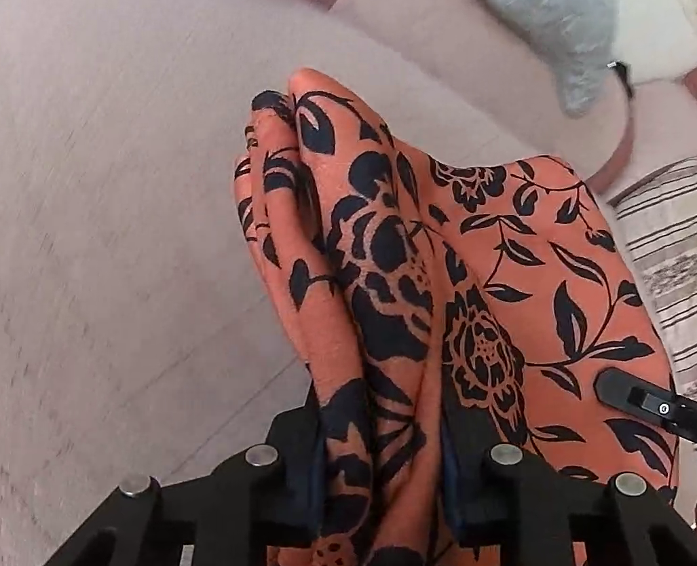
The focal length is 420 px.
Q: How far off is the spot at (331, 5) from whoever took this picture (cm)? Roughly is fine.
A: Depth: 41 cm.
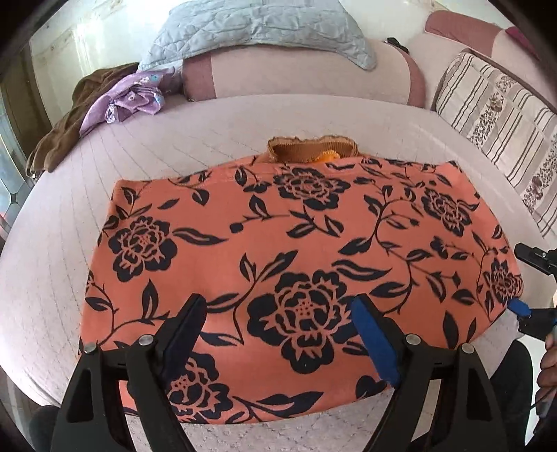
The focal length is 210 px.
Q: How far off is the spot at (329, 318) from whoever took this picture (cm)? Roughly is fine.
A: Depth: 13 cm.
